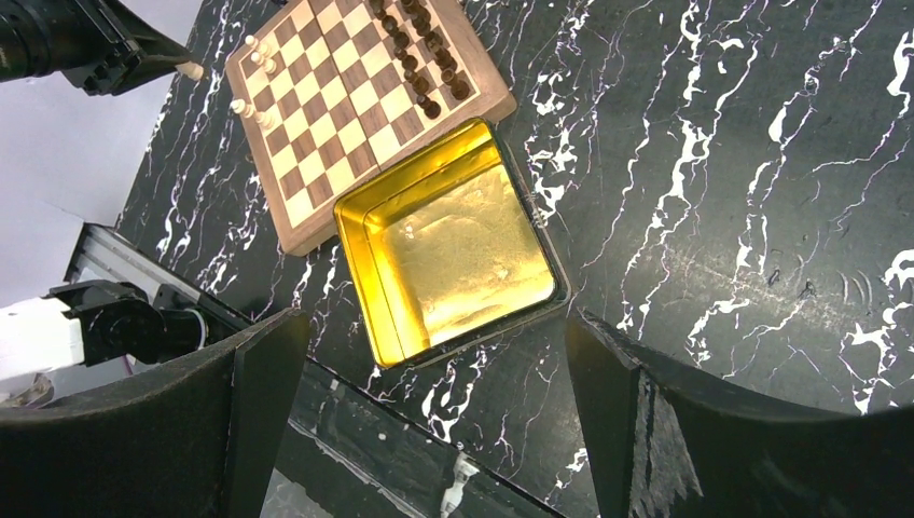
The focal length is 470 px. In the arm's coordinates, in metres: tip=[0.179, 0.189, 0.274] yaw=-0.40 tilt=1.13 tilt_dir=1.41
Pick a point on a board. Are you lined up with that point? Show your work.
Board: at (334, 96)
Going straight down, the gripper lands at: (590, 342)
Offset right in the picture ≈ -0.245 m
Offset up in the picture ≈ 0.267 m
Picture right, in the arm's axes = (cos(yaw), sin(yaw)) = (cos(-0.40), sin(-0.40)) = (0.921, -0.389)
Picture up, in the arm's axes = (-sin(yaw), cos(yaw)) = (0.389, 0.921)
Move = offset right · picture right + offset up · picture up = -0.245 · (0.921, -0.389) + 0.267 · (0.389, 0.921) = (-0.122, 0.341) m
New position = tip + move = (0.179, 0.189) + (-0.122, 0.341) = (0.057, 0.530) m
Distance to move = √((-0.122)² + 0.341²) = 0.362 m
Lined up (within 0.02 m)? 0.362 ≥ 0.02, so no
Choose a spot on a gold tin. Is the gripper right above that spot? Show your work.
Gold tin: at (458, 275)
Going straight down, the gripper lands at: (590, 342)
Offset right in the picture ≈ -0.114 m
Offset up in the picture ≈ 0.065 m
Picture right, in the arm's axes = (cos(yaw), sin(yaw)) = (cos(-0.40), sin(-0.40)) = (0.921, -0.389)
Picture up, in the arm's axes = (-sin(yaw), cos(yaw)) = (0.389, 0.921)
Move = offset right · picture right + offset up · picture up = -0.114 · (0.921, -0.389) + 0.065 · (0.389, 0.921) = (-0.080, 0.104) m
New position = tip + move = (0.179, 0.189) + (-0.080, 0.104) = (0.099, 0.293) m
Distance to move = √((-0.080)² + 0.104²) = 0.131 m
Lined up (within 0.02 m)? 0.131 ≥ 0.02, so no
